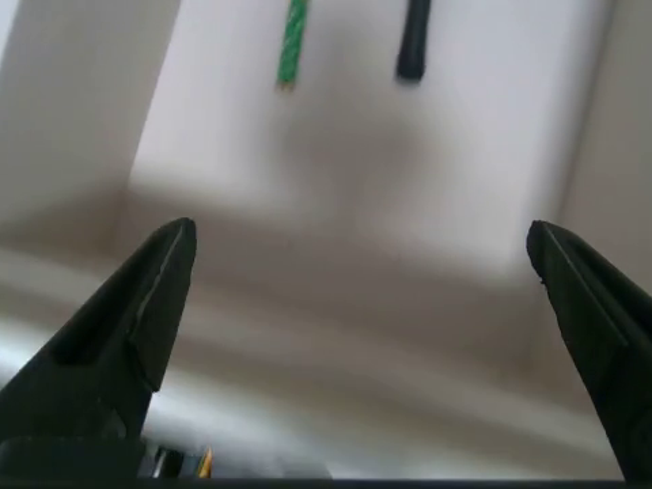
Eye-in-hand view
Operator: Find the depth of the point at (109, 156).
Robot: approximately 32.1 cm
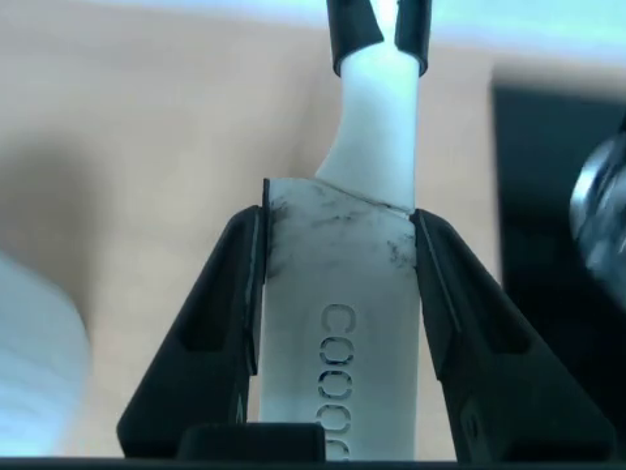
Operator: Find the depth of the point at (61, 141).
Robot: approximately 47.5 cm
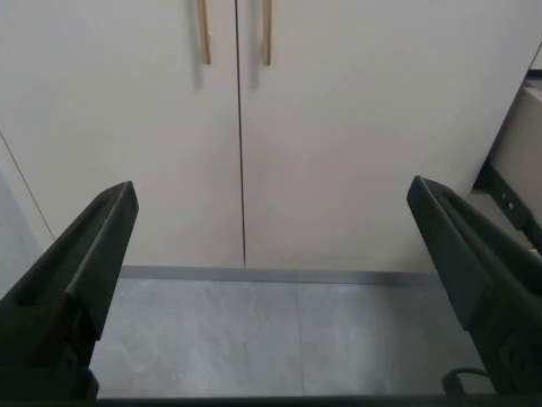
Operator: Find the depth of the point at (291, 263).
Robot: approximately 83.1 cm
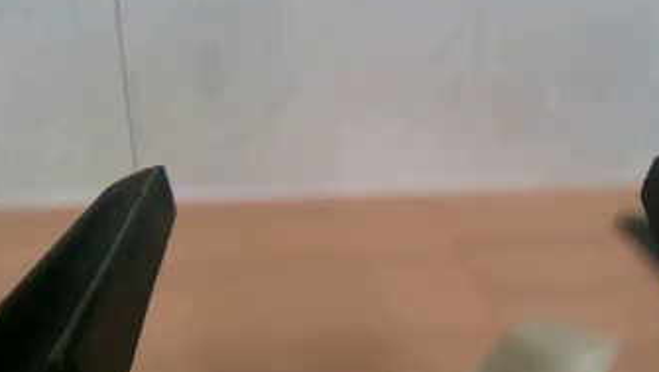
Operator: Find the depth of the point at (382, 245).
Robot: approximately 63.0 cm
